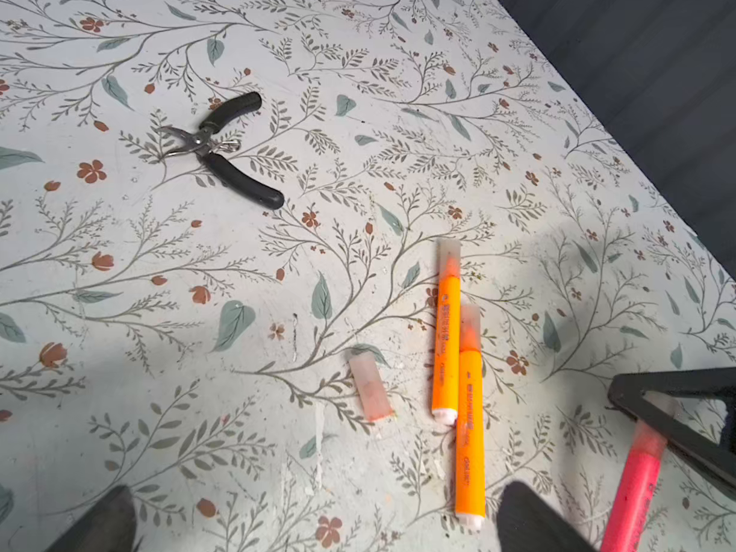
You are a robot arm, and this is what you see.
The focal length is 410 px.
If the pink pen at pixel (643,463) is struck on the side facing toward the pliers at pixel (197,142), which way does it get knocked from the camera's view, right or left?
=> right
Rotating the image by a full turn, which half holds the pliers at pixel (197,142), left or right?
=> left
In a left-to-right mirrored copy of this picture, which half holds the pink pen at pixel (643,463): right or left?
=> left
